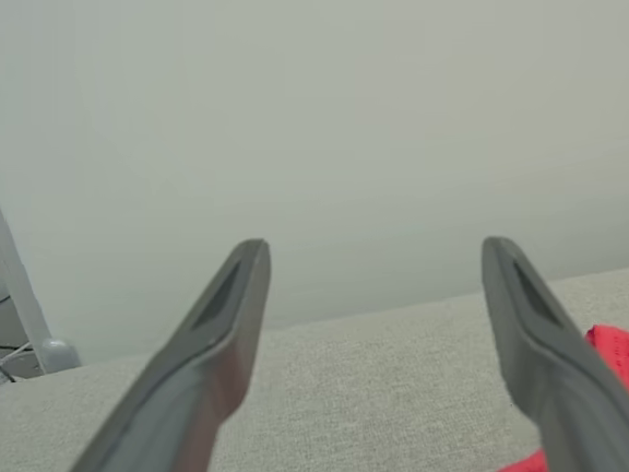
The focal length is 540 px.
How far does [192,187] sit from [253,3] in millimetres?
215

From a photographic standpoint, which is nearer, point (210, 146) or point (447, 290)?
point (210, 146)

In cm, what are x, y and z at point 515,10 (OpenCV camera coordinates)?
(21.8, -24.5, 55.1)

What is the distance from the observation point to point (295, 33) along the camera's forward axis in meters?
0.55

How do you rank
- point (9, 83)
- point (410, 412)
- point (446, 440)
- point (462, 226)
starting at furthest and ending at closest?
point (462, 226), point (9, 83), point (410, 412), point (446, 440)

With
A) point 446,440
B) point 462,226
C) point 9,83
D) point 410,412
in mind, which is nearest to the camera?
point 446,440

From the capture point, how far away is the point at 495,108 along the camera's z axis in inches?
23.53

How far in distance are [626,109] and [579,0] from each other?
0.483ft

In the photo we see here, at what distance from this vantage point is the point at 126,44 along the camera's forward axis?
0.55m

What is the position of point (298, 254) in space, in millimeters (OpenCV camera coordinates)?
(-19, 22, 669)

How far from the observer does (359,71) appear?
1.883 ft

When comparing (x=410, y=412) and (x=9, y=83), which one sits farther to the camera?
(x=9, y=83)

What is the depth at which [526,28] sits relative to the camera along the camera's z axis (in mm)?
560

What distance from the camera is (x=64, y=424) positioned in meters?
0.38

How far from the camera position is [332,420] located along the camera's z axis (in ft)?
1.10

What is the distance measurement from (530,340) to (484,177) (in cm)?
59.0

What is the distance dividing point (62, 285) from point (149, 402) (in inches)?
26.50

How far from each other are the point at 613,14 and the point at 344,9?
301 mm

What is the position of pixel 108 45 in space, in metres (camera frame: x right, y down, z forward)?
(-0.211, -0.197, 0.554)

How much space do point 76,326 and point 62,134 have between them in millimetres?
254

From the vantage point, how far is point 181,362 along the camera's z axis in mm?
76

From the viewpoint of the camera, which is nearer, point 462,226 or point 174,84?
point 174,84

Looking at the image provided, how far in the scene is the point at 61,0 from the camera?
533 mm
